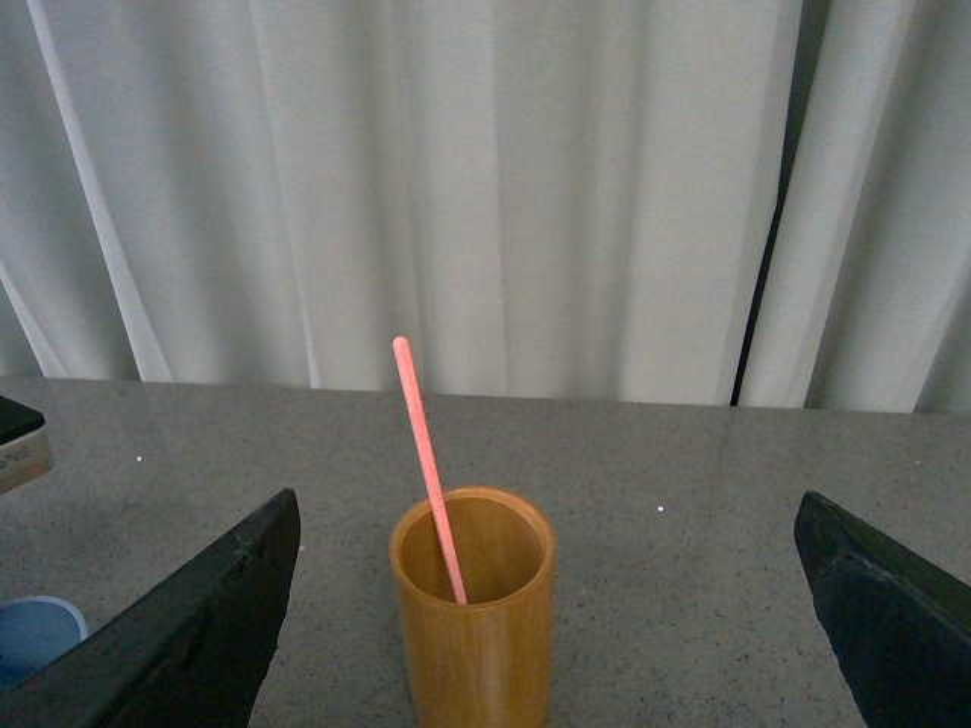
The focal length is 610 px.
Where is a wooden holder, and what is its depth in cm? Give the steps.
Position in the image: (474, 645)
Opposite edges: (399, 607), (553, 607)
Apparent span = 553 - 399 = 154 px
True span ≈ 7.1 cm
Distance = focal length * true span / apparent span = 610 * 7.1 / 154 = 28.1 cm
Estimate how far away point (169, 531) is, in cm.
47.6
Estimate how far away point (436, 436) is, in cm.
58.2
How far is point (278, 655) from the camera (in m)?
0.379
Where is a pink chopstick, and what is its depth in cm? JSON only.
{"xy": [428, 472], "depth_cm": 30.6}
